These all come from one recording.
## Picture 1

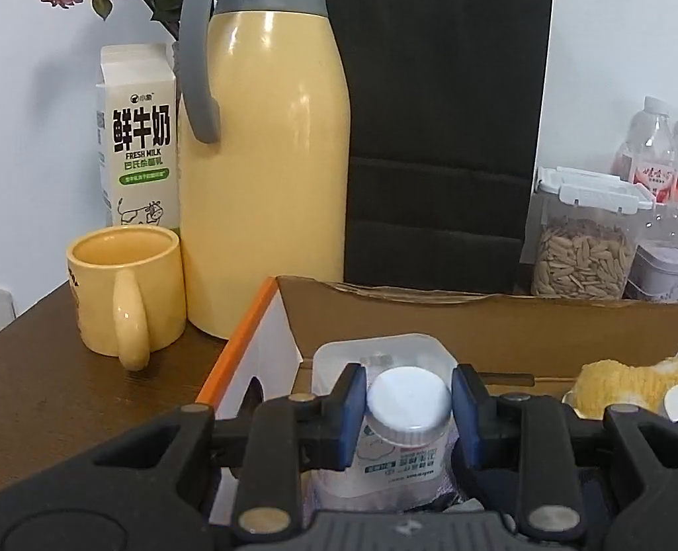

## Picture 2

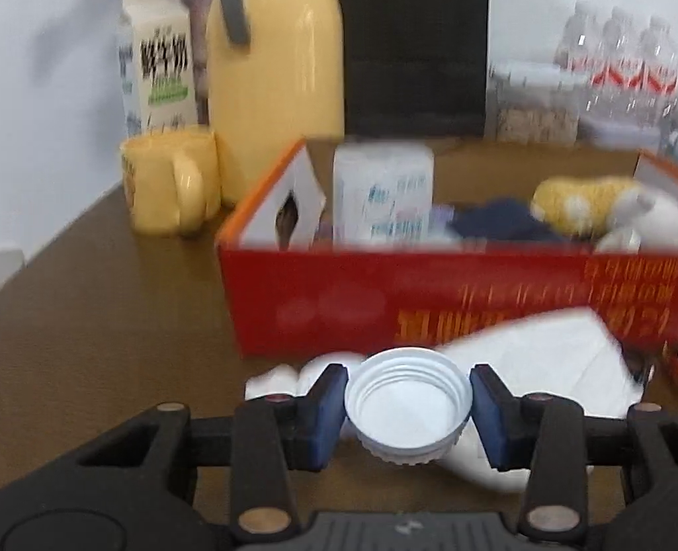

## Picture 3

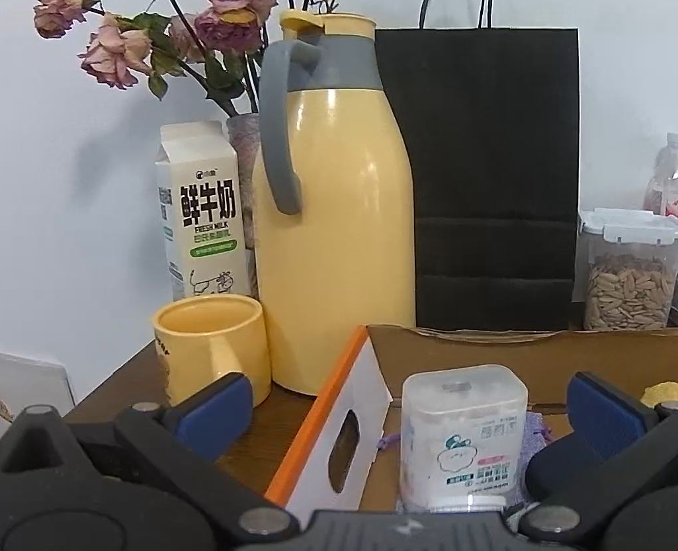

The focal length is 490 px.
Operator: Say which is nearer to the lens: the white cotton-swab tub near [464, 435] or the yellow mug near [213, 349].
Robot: The white cotton-swab tub.
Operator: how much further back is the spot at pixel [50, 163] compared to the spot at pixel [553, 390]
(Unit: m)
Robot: Approximately 0.357 m.
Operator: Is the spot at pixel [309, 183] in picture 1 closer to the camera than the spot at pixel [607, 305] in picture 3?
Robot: Yes.
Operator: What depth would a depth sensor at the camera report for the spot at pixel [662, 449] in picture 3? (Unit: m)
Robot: Approximately 0.070 m.
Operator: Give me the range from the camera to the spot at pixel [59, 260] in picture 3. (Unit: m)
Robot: Approximately 0.755 m.
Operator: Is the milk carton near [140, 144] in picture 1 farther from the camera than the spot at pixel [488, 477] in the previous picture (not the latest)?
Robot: Yes.
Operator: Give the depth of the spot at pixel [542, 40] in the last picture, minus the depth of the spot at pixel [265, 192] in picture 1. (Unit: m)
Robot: 0.075 m.
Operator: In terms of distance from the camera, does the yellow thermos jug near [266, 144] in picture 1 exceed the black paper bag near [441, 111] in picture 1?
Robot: No.
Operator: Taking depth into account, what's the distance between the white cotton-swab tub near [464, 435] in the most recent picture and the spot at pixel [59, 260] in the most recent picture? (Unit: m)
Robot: Approximately 0.762 m.
